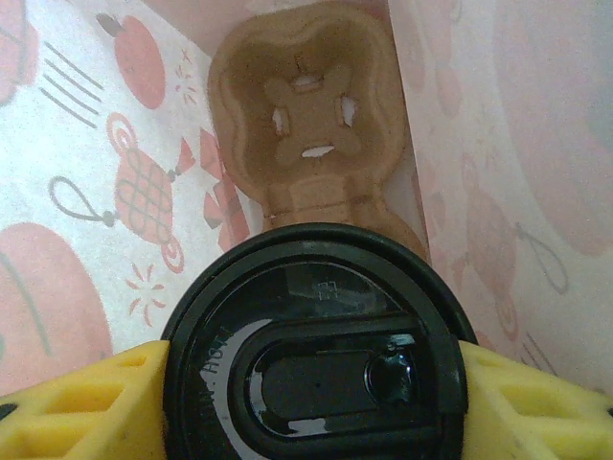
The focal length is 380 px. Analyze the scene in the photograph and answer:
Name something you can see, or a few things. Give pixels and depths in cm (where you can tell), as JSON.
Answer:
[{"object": "brown pulp carrier", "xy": [306, 124]}, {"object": "round black lid", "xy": [315, 345], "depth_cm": 9.0}]

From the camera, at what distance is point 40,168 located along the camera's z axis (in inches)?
4.98

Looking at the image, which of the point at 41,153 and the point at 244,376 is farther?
the point at 41,153

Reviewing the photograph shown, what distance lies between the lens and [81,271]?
5.35 inches

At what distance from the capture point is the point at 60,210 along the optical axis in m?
0.132

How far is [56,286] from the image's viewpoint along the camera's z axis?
12.5cm

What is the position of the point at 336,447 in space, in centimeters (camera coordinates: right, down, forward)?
(0.7, 4.7, 8.0)

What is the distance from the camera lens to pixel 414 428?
0.080 meters

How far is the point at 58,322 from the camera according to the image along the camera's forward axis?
0.403 ft

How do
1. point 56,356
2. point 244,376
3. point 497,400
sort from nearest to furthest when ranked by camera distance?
point 497,400, point 244,376, point 56,356

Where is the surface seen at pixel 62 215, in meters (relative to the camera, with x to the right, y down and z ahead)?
(-0.086, -0.005, 0.133)

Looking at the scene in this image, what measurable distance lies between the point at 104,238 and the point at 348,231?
0.102 m

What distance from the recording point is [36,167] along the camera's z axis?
125 millimetres

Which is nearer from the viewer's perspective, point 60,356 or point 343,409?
point 343,409

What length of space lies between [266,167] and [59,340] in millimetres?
161

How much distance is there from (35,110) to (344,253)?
0.381 feet

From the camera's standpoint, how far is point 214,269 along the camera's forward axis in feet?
0.335
